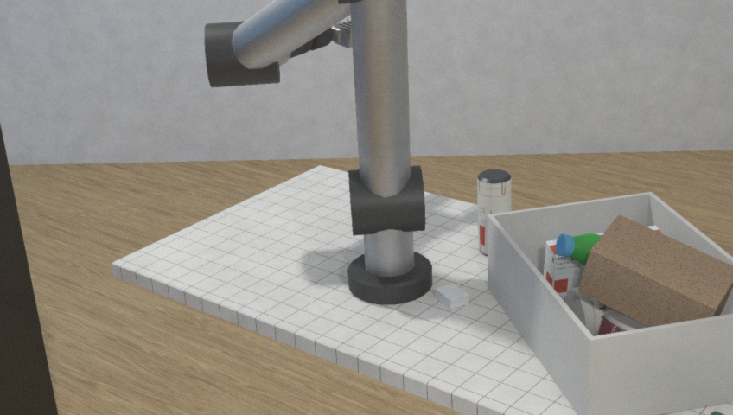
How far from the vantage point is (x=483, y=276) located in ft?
5.494

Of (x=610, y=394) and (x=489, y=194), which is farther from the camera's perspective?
(x=489, y=194)

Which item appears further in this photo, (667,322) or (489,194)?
(489,194)

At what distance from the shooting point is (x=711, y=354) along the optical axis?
1.291m

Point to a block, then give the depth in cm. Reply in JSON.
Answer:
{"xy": [452, 296], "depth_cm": 158.6}

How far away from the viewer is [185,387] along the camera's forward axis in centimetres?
287.8

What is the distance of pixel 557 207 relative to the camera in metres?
1.600

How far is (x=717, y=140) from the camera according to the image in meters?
4.249

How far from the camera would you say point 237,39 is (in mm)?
1621

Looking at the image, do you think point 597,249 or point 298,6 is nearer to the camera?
point 597,249

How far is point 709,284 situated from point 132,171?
338.7 cm

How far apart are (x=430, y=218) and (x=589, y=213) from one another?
352 mm

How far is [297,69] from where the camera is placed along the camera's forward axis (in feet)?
14.039

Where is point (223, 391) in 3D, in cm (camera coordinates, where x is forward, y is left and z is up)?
(285.2, 37.8, -48.5)

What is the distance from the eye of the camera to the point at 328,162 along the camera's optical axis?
14.370ft

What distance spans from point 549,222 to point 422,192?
0.203 metres

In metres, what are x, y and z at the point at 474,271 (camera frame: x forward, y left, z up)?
(1.690, -0.168, -0.101)

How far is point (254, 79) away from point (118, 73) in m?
2.829
